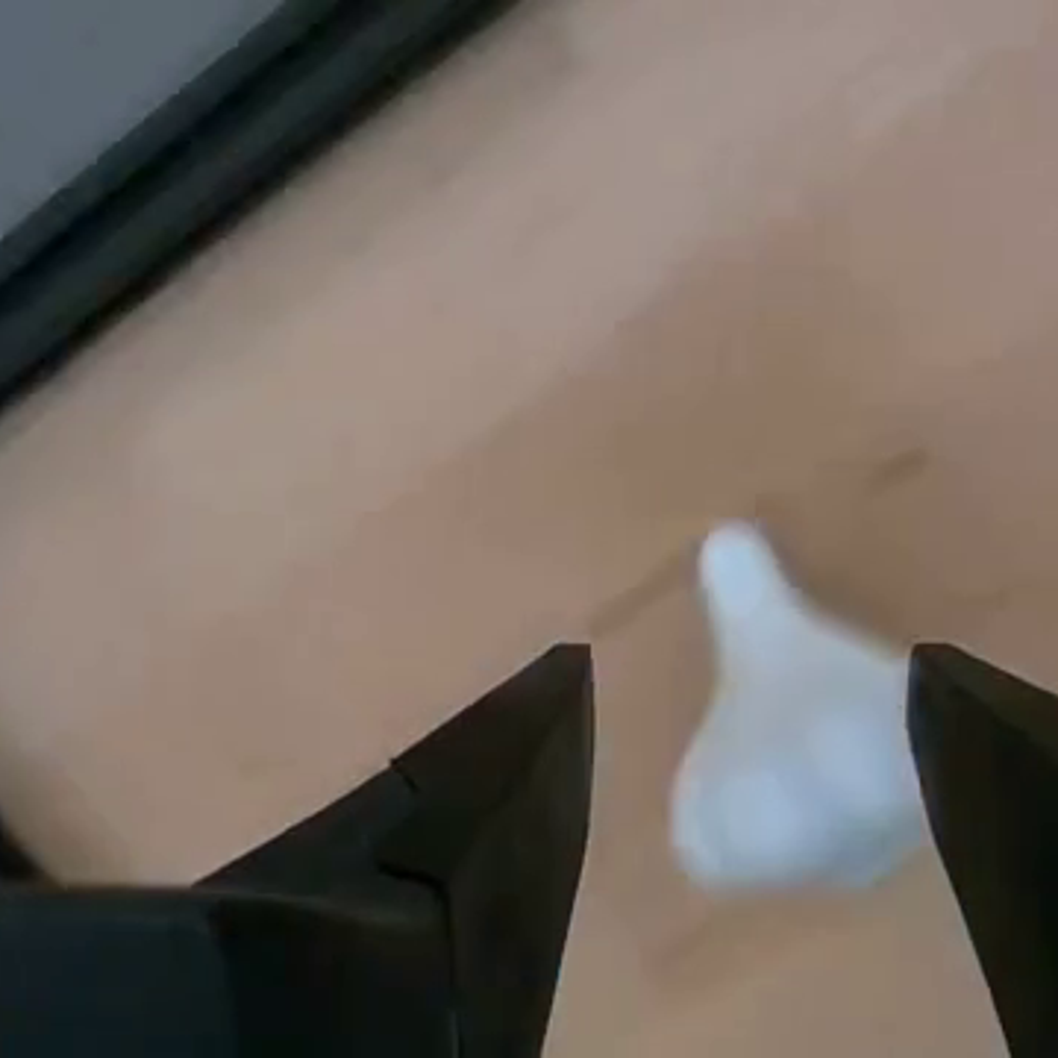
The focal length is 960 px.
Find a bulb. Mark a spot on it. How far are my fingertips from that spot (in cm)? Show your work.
Where the fingertips would meet: pixel (757, 704), depth ≈ 11.0 cm
Bulb: pixel (794, 783), depth ≈ 17.3 cm
Ahead = object depth - fingertip depth = 17.3 - 11.0 = 6.3 cm
Right of the fingertips ≈ 1.3 cm
Down from the fingertips ≈ 2.5 cm
Total distance = √(ahead² + right² + down²) = √(6.3² + 1.3² + 2.5²) = 6.9 cm
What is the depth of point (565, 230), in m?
0.19
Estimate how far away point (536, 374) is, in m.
0.20
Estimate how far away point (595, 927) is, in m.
0.23
